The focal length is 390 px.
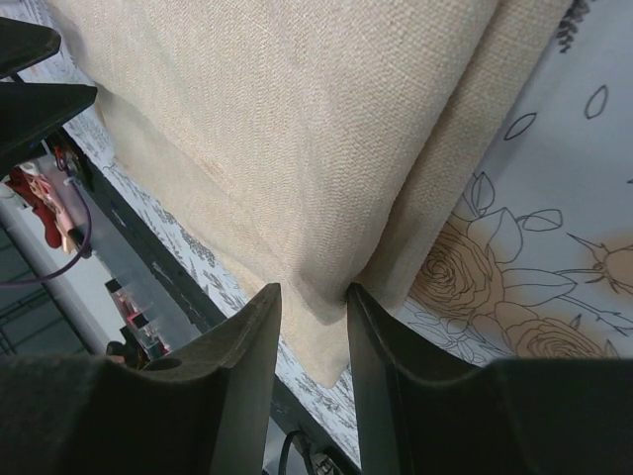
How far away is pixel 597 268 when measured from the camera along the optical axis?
9.1cm

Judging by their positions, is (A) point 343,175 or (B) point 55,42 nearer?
(A) point 343,175

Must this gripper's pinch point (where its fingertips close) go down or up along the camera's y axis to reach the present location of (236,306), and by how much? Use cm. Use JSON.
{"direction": "down", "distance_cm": 3.2}

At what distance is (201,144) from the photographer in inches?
7.61

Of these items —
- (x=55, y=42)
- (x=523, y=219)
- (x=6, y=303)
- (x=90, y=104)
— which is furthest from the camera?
(x=6, y=303)

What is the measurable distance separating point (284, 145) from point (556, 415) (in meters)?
0.126

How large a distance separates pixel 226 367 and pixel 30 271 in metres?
2.778

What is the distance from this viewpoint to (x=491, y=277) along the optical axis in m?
0.115

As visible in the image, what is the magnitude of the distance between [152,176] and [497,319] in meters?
0.238

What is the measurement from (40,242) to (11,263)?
0.618 ft

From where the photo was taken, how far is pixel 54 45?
0.202 meters

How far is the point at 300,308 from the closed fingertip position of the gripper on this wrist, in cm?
4.3

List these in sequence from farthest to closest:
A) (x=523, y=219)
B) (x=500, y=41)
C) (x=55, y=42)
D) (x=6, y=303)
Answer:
(x=6, y=303) → (x=55, y=42) → (x=523, y=219) → (x=500, y=41)

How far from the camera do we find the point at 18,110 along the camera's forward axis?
0.233 metres

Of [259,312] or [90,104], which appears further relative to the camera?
[90,104]

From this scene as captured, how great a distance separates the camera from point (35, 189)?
2.691 ft

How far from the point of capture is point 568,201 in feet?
0.290

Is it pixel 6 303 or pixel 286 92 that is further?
pixel 6 303

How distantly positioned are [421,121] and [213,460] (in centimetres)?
8.0

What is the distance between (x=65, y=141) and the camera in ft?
1.476

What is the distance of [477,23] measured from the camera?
2.87 inches

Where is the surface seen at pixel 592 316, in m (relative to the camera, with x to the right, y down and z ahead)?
(0.070, 0.019, 0.098)

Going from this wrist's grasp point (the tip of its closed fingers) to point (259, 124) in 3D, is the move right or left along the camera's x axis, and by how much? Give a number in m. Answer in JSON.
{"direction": "left", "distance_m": 0.021}

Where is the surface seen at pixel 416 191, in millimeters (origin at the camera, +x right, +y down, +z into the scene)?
(28, -14, 108)

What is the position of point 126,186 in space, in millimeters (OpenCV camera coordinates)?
(-180, -52, 364)

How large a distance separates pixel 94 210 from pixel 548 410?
66.0cm

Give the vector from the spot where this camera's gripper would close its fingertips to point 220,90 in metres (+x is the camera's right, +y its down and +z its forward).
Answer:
(-0.038, -0.081, 0.009)
